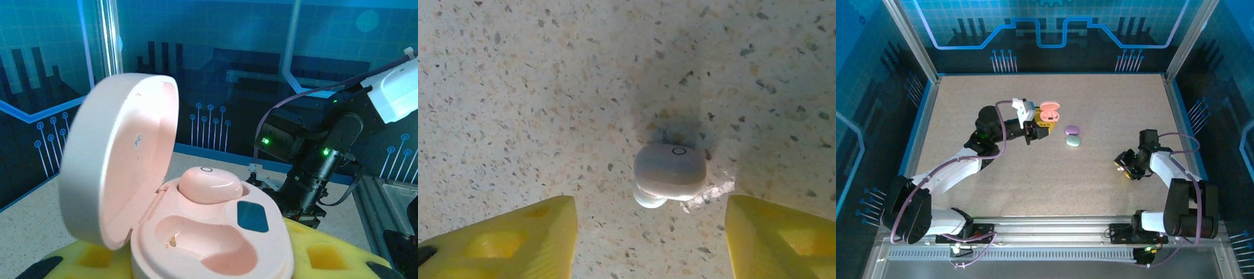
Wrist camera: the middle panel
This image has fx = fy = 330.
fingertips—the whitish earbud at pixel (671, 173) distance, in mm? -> 14 mm.
